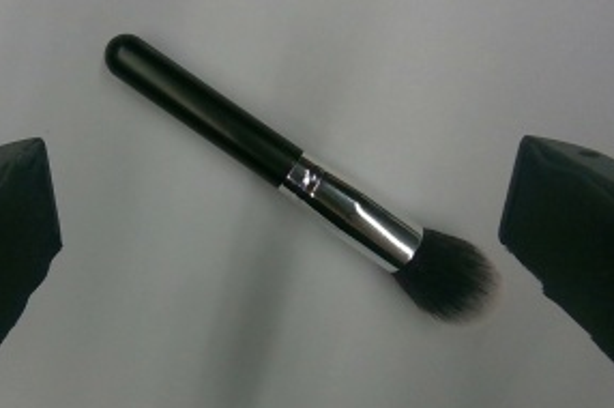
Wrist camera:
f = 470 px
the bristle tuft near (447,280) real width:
2.9 cm
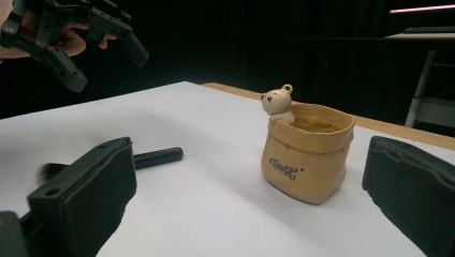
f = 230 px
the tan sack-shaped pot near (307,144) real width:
7.4 cm
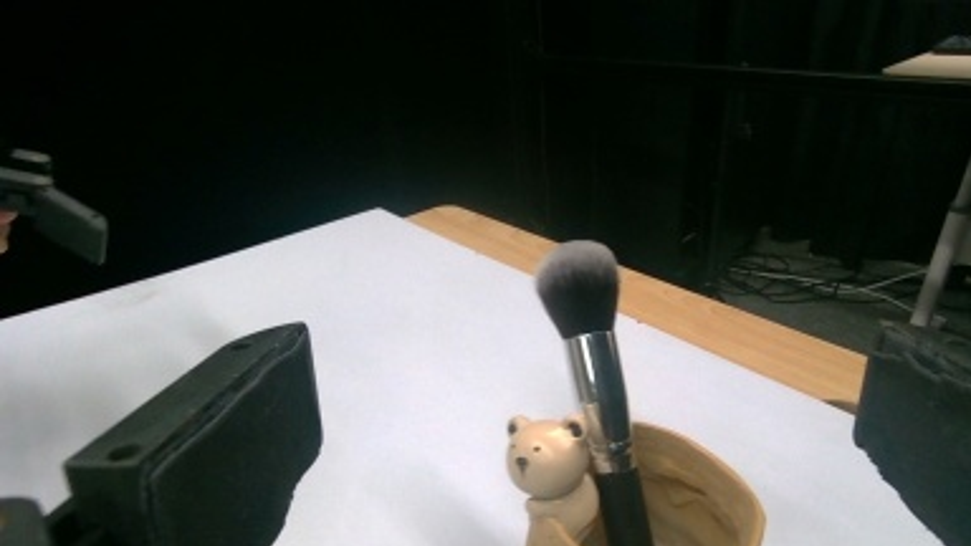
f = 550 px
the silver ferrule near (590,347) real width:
1.7 cm
